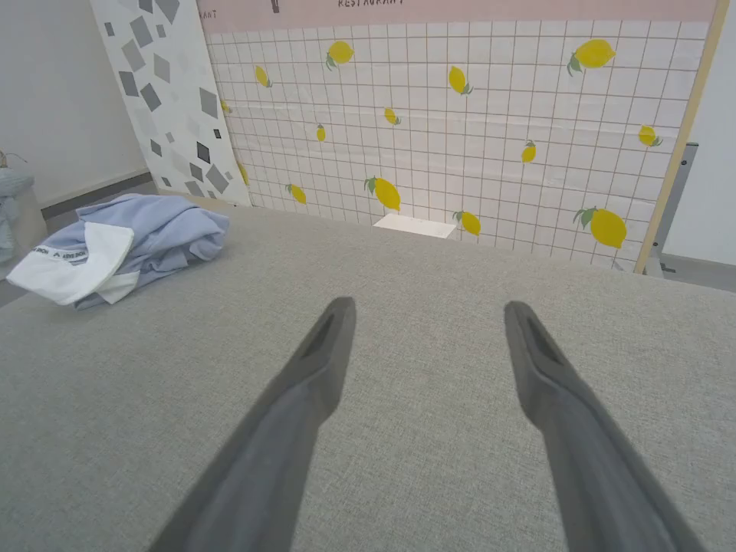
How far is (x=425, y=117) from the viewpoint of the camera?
0.919 meters

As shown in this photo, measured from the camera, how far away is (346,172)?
1.134 meters

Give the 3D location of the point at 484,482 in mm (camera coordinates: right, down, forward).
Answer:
(70, 125, 221)

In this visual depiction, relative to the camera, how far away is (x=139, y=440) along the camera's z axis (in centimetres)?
28.8

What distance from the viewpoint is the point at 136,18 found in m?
1.254

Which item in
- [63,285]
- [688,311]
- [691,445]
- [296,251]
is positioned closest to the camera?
[691,445]

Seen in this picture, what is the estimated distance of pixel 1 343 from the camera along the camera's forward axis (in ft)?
1.353

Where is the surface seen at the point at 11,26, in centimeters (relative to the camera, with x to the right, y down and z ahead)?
(-133.2, -93.2, 148.5)

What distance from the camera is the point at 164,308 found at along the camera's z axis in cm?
41.3

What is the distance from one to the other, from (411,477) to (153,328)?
0.941 ft

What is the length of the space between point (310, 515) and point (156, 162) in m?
1.692

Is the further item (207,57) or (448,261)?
(207,57)

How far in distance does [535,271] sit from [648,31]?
58.1 centimetres

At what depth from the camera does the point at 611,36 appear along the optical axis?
0.646 meters

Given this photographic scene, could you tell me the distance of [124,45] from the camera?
1347 millimetres

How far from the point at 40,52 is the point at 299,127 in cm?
126.3

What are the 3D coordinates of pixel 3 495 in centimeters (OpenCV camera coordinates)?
(-25.1, 15.1, 27.8)

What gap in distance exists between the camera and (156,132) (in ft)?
4.923

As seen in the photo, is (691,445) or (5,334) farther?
(5,334)

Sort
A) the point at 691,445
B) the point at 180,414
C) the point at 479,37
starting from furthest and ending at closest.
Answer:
the point at 479,37, the point at 180,414, the point at 691,445

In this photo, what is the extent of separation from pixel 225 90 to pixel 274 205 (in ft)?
1.232

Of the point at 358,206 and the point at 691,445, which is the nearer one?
the point at 691,445

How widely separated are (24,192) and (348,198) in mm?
1139
